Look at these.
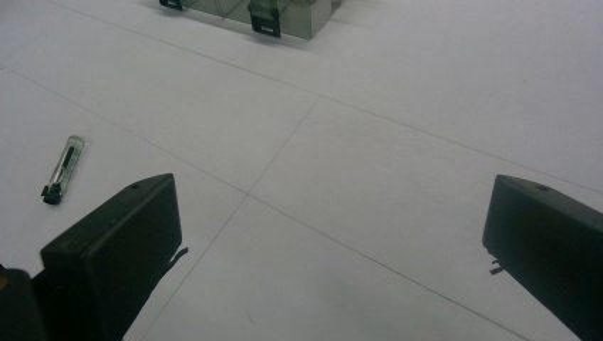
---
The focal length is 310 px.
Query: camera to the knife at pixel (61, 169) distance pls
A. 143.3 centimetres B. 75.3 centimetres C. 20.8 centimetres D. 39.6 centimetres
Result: C. 20.8 centimetres
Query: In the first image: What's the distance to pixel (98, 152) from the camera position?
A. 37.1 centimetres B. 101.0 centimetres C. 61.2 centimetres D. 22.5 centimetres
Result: D. 22.5 centimetres
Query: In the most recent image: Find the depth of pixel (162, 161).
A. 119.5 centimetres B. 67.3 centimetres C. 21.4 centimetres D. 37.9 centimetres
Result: C. 21.4 centimetres
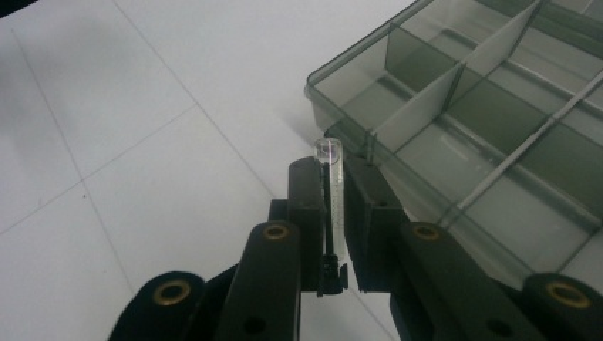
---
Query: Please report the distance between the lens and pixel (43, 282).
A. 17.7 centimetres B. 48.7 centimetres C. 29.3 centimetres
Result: A. 17.7 centimetres
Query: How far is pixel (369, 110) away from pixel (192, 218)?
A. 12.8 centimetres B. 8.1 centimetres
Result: A. 12.8 centimetres
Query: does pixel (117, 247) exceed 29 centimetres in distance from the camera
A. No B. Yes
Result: A. No
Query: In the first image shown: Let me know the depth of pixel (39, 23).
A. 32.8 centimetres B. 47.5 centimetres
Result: A. 32.8 centimetres
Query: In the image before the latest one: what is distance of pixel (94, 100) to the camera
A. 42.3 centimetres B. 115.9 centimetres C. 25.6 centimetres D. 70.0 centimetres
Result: C. 25.6 centimetres
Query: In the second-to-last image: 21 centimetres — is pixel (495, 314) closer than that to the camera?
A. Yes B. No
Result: A. Yes
